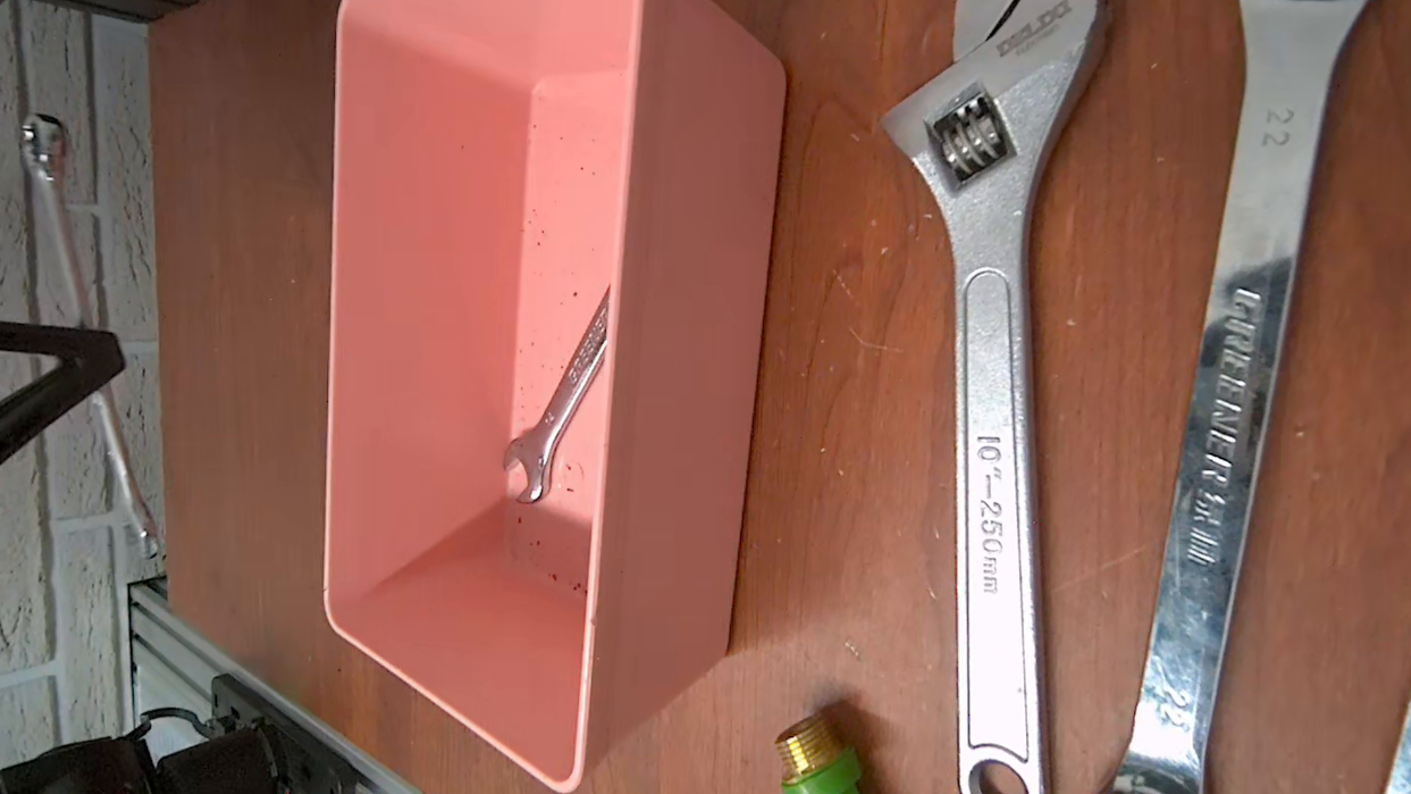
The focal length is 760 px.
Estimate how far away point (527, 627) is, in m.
0.32
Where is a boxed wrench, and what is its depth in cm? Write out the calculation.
Position in the image: (559, 402)
Edge pixels: (525, 474), (601, 298)
Size in the image = √((601 − 525)² + (474 − 298)²) = 192 px
Physical size ≈ 8.6 cm
Depth = focal length × physical size / size in the image = 760 × 8.6 / 192 = 34.0 cm
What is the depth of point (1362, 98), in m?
0.17
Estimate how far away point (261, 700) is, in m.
0.54
